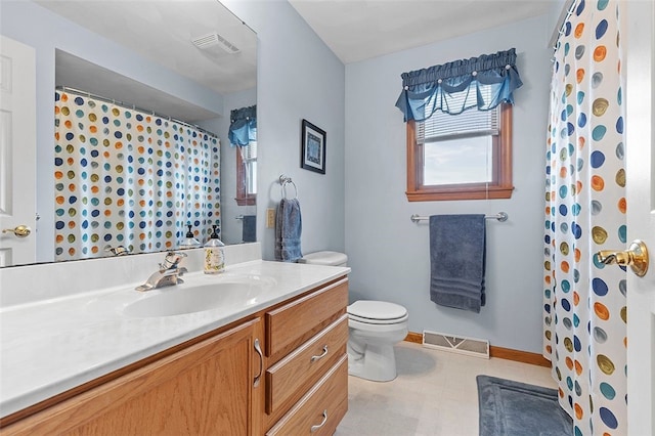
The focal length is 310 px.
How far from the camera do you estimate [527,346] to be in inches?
85.4

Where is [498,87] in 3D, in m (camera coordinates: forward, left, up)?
(2.17, -1.21, 0.92)

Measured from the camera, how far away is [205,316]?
731 mm

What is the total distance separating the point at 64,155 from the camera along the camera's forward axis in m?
0.92

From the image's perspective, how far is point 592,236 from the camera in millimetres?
1142

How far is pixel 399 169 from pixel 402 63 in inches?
34.1

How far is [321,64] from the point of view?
7.84ft

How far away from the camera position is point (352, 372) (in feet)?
6.56

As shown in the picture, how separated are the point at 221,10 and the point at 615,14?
5.23 ft

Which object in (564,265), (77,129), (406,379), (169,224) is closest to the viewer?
(77,129)

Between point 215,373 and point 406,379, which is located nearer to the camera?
point 215,373

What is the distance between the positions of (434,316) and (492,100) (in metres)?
1.66

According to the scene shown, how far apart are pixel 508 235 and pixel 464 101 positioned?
1.04m

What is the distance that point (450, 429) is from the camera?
1.49m

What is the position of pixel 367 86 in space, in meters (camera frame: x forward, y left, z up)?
(2.69, -0.35, 1.15)

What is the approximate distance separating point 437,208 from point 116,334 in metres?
2.24

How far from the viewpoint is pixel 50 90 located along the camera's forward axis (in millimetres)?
881

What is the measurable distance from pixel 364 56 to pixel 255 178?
1.66 meters

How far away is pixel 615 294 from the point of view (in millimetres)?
1007

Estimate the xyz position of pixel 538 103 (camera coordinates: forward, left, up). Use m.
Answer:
(2.13, -1.46, 0.79)

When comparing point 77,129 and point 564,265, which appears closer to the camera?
point 77,129

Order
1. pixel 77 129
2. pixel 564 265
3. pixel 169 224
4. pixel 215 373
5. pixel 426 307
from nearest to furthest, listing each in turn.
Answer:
pixel 215 373
pixel 77 129
pixel 169 224
pixel 564 265
pixel 426 307

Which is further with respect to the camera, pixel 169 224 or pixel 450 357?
pixel 450 357
